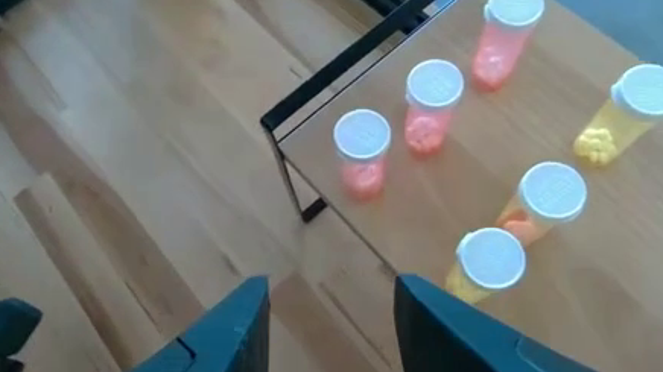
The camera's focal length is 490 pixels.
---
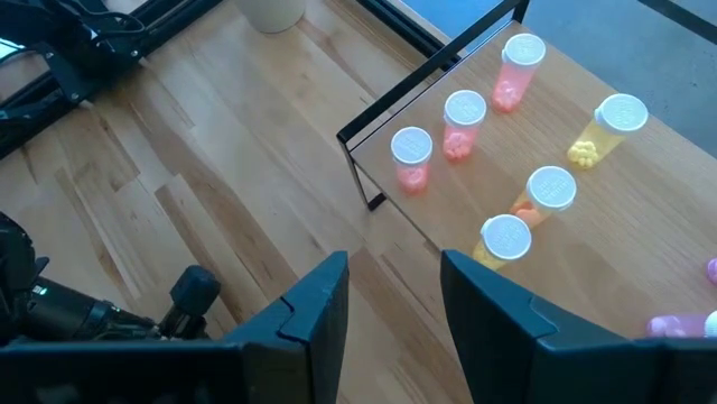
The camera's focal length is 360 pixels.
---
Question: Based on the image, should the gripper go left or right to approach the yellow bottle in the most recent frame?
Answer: right

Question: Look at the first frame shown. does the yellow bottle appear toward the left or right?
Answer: right

